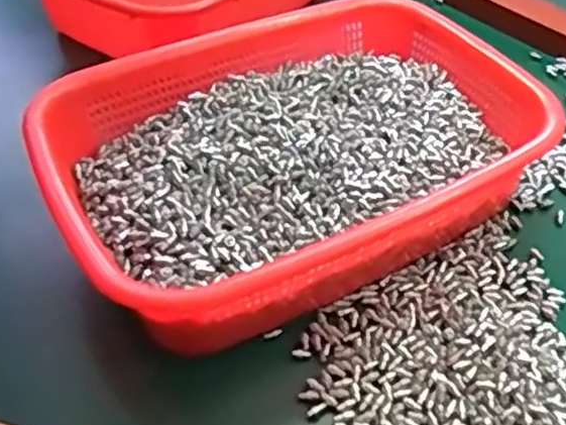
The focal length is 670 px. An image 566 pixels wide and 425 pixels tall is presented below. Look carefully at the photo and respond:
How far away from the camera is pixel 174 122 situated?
0.44 metres

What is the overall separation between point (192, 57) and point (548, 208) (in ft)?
0.85

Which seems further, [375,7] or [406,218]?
[375,7]

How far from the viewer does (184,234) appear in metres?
0.37

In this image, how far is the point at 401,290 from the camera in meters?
0.39

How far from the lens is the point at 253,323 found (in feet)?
1.17

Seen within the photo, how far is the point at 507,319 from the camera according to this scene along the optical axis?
1.204 feet

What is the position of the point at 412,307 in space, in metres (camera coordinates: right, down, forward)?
(0.072, 0.053, 0.376)

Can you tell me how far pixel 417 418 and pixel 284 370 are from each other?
73mm

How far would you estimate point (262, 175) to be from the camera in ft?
1.33

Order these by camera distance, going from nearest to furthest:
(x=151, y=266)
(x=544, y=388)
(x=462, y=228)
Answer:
(x=544, y=388) → (x=151, y=266) → (x=462, y=228)

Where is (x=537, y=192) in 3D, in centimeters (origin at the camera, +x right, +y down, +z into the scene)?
(17.2, -1.3, 44.1)

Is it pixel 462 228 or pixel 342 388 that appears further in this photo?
pixel 462 228

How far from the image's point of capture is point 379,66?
0.48 meters

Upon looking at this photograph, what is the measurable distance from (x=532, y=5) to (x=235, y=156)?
14.70 inches

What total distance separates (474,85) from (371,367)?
24.7 cm

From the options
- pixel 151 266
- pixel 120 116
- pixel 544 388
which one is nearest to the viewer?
pixel 544 388

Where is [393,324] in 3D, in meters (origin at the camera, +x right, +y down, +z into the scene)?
(0.061, 0.061, 0.370)

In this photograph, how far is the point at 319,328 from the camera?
1.217ft

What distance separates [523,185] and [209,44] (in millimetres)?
233

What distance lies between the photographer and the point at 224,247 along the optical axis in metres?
0.37

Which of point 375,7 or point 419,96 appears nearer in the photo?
point 419,96

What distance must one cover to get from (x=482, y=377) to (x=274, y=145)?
0.18 meters
